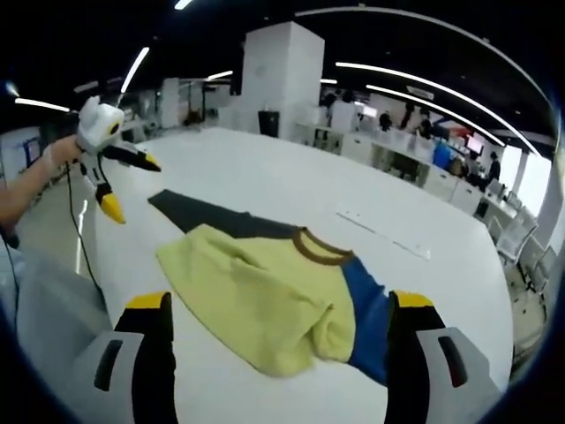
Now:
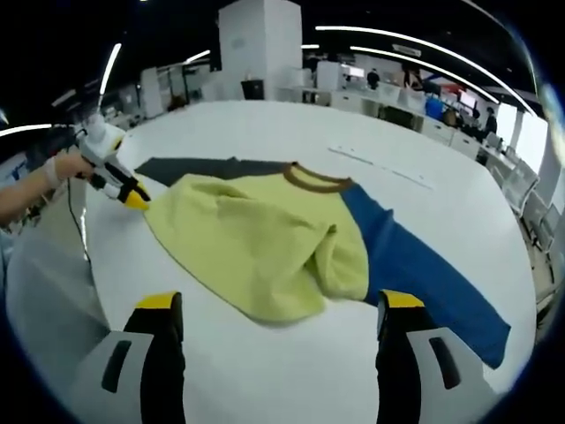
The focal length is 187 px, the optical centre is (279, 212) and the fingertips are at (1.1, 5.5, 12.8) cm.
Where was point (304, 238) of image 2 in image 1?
[306, 313]
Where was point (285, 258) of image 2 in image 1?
[289, 328]
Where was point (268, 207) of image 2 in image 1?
[279, 280]
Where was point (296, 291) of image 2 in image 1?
[294, 353]
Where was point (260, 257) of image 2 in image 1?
[268, 324]
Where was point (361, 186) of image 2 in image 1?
[360, 260]
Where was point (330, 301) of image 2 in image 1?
[321, 361]
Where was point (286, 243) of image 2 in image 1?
[291, 315]
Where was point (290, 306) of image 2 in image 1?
[289, 364]
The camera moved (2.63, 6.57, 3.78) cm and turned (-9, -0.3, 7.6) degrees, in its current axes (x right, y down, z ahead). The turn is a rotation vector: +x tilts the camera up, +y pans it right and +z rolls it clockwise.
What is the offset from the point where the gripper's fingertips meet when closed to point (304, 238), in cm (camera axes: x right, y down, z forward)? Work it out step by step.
In image 1: (306, 313)
Lens distortion: too large to triangulate
Estimated depth ≈ 20.5 cm
Right of the camera = (x - centre x) · depth / focal length = (304 - 279) · 20.5 / 187 = 2.7 cm
Down from the camera = (y - centre y) · depth / focal length = (238 - 212) · 20.5 / 187 = 2.9 cm
From the fingertips = (right, down, depth) - fingertips = (2.7, 2.9, 20.5) - (1.1, 5.5, 12.8) = (1.6, -2.6, 7.7) cm
Between the fingers? no
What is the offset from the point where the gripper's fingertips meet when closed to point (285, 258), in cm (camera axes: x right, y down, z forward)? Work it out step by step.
In image 1: (289, 328)
Lens distortion: too large to triangulate
Estimated depth ≈ 19.7 cm
Right of the camera = (x - centre x) · depth / focal length = (285 - 279) · 19.7 / 187 = 0.6 cm
Down from the camera = (y - centre y) · depth / focal length = (258 - 212) · 19.7 / 187 = 4.8 cm
From the fingertips = (right, down, depth) - fingertips = (0.6, 4.8, 19.7) - (1.1, 5.5, 12.8) = (-0.5, -0.7, 6.9) cm
Between the fingers? no
